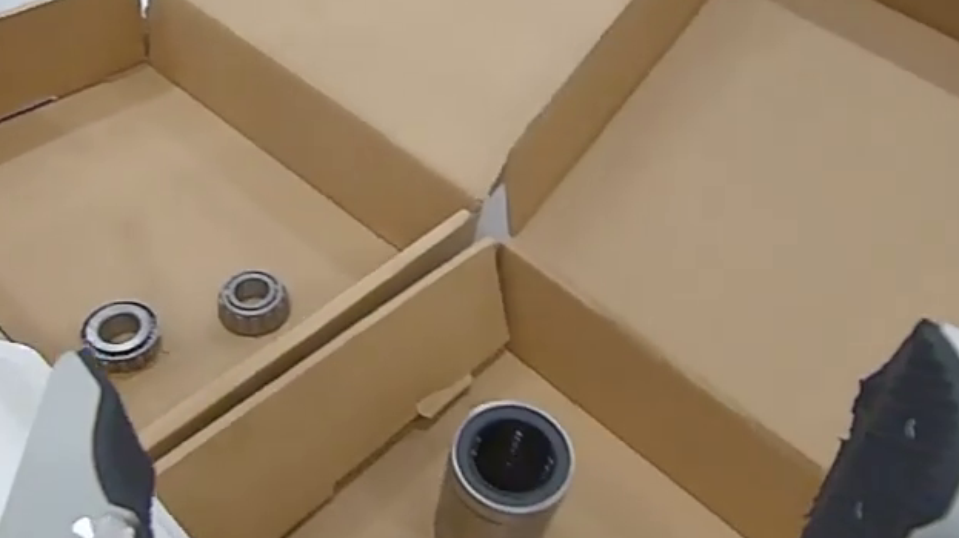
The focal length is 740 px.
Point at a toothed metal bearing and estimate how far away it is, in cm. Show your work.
Position in the image: (119, 334)
Opposite edges: (82, 335), (159, 335)
Apparent size = 159 − 82 = 77 px
Actual size ≈ 3.8 cm
Distance = focal length × actual size ÷ apparent size = 740 × 3.8 ÷ 77 = 36.5 cm
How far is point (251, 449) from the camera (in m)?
0.301
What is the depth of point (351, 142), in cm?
43.9
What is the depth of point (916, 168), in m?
0.326
